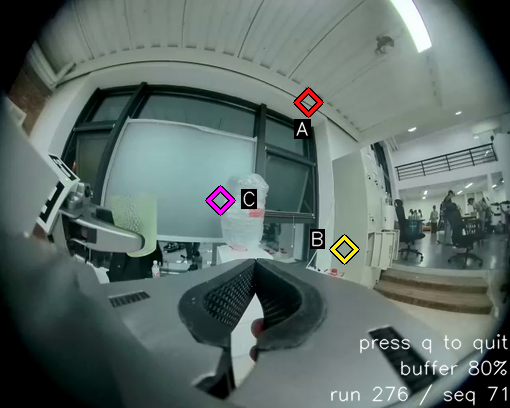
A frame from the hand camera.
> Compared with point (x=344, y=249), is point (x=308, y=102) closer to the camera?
No
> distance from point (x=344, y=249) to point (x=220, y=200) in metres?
About 1.5 meters
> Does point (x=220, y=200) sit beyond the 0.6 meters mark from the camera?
Yes
